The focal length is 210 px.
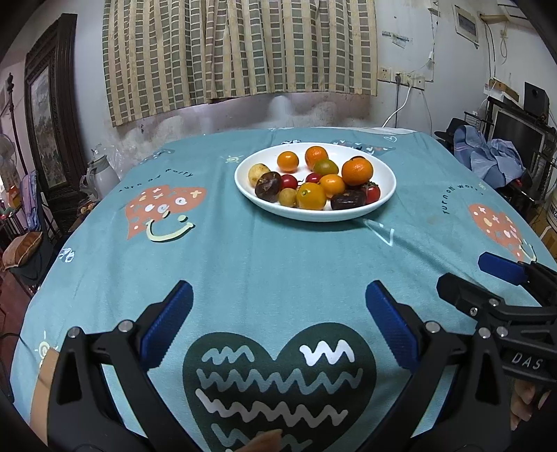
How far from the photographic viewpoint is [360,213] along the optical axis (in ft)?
0.784

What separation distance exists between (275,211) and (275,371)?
0.569 feet

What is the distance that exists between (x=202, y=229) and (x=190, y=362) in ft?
0.535

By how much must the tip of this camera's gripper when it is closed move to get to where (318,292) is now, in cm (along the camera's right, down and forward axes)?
(3.8, 3.1, 5.5)

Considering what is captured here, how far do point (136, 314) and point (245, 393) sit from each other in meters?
0.131

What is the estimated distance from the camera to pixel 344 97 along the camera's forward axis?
0.973m

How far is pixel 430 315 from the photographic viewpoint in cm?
14.5

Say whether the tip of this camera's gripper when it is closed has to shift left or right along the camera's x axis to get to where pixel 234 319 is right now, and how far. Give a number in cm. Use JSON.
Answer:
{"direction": "left", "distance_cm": 3.8}

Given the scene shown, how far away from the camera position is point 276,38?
76.0 cm

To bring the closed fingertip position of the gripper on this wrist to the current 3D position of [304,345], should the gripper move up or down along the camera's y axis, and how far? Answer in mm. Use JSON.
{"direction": "down", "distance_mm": 63}

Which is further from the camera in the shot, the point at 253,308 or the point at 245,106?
the point at 245,106

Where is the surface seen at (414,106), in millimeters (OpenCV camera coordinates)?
(837, -702, 961)

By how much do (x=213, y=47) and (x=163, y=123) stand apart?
53.4cm

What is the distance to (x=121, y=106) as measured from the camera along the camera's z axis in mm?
837

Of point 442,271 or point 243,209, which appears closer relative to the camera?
point 442,271

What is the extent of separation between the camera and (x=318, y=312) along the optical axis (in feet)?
0.557

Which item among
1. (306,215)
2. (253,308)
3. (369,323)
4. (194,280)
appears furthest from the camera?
(306,215)

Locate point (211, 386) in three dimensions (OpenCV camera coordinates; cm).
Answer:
(-5.0, 12.5, 11.9)

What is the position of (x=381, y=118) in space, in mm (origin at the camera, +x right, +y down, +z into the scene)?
(604, -600, 1032)

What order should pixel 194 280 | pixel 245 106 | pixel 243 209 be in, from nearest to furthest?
pixel 194 280
pixel 243 209
pixel 245 106

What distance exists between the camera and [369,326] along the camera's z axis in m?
0.152

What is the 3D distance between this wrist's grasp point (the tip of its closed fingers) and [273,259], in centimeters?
9.1

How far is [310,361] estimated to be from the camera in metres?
0.135

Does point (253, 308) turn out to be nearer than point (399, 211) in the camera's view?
Yes

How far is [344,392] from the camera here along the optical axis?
11.0 cm

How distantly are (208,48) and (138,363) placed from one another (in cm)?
104.7

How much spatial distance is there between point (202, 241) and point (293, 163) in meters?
0.208
